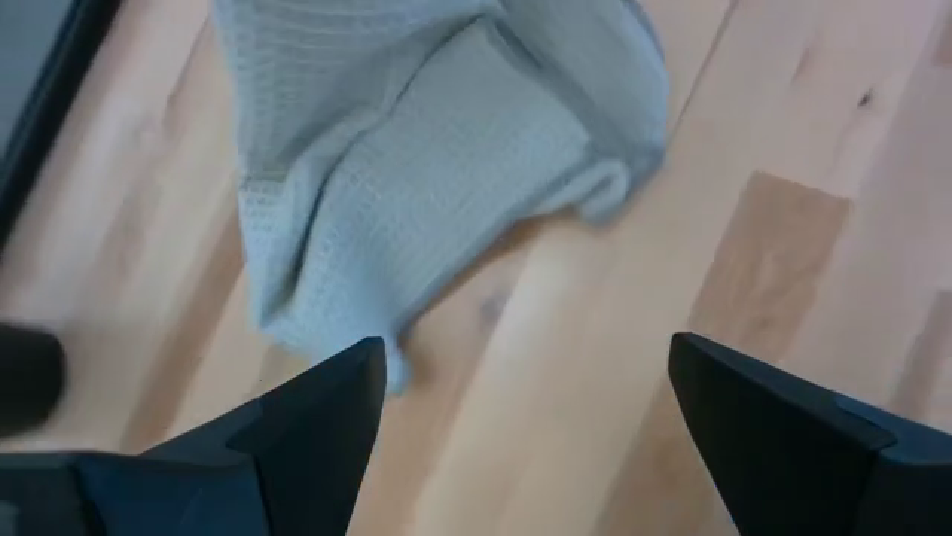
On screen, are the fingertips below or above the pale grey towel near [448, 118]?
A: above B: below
B
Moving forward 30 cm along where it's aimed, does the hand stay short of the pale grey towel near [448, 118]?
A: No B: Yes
A
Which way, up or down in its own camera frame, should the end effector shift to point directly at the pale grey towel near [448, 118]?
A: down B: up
B
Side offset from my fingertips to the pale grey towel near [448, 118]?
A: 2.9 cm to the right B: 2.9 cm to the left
B
